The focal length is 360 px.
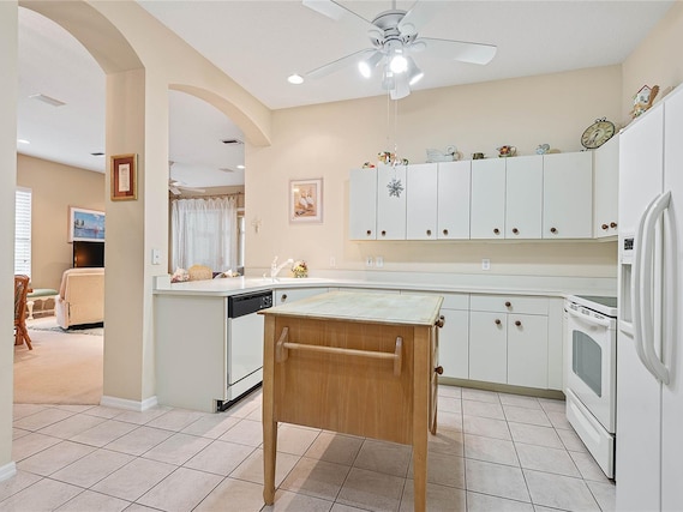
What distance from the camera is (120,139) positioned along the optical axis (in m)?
2.69

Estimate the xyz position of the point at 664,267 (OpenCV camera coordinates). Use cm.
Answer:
(102, 4, 113)

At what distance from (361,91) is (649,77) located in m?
2.40

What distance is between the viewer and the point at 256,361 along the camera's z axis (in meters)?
3.01

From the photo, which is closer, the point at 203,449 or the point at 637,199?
the point at 637,199

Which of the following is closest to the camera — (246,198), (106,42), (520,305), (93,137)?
(106,42)

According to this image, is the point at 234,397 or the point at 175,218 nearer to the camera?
the point at 234,397

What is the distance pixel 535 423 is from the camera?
8.34 feet

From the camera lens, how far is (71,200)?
278 inches

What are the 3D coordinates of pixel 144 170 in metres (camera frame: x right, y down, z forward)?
(-1.46, -0.63, 2.63)

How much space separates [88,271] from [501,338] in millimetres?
5759

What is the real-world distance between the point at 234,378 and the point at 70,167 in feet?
22.5

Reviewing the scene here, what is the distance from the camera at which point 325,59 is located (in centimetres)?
315

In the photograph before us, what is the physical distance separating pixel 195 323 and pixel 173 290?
0.30m

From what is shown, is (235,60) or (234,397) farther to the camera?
(235,60)

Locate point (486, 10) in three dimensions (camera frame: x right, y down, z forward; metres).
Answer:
(1.02, -1.73, 2.51)

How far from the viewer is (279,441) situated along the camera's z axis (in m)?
2.26

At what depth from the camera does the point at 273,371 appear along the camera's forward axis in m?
1.65

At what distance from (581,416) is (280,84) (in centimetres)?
377

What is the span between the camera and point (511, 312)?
300cm

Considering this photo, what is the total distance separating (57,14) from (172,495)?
2.90 m

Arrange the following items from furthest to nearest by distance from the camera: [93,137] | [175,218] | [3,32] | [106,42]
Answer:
1. [175,218]
2. [93,137]
3. [106,42]
4. [3,32]

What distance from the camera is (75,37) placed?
2663 millimetres
